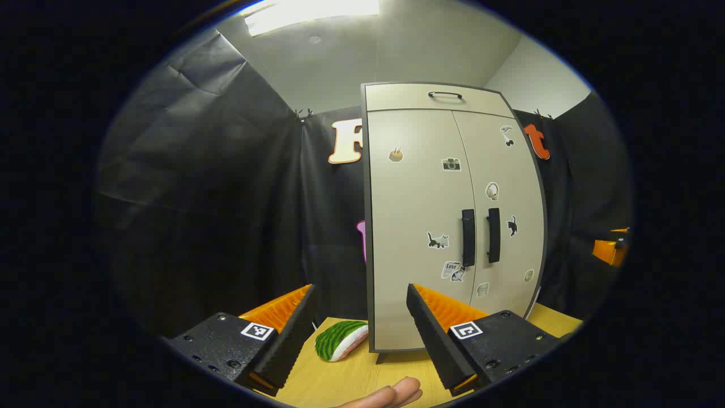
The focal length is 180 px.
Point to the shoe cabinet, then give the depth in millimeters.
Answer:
(448, 221), 389 millimeters

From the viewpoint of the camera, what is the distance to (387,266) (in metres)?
0.401

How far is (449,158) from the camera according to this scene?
1.338 ft

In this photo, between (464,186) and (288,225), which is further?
(288,225)

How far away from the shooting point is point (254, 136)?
562 mm

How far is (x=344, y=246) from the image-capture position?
881 millimetres

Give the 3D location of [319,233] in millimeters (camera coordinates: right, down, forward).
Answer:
(-218, 156, 905)

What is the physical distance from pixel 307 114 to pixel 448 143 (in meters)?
1.035

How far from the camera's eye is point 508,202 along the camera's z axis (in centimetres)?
36.0

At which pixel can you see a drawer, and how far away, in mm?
(435, 97), 442 mm

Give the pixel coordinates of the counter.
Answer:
(352, 377)

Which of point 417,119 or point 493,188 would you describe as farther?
point 417,119

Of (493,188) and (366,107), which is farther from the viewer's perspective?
(366,107)

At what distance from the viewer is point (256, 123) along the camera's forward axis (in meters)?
0.560

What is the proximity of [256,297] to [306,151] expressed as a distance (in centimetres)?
89.5

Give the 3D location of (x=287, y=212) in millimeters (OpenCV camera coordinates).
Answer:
(-366, 32, 833)

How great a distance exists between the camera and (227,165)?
44.1 centimetres

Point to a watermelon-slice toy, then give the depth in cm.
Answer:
(340, 339), 46.6 cm

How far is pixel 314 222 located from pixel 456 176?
72.8 centimetres

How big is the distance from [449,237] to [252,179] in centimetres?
67.9

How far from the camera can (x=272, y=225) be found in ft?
2.347
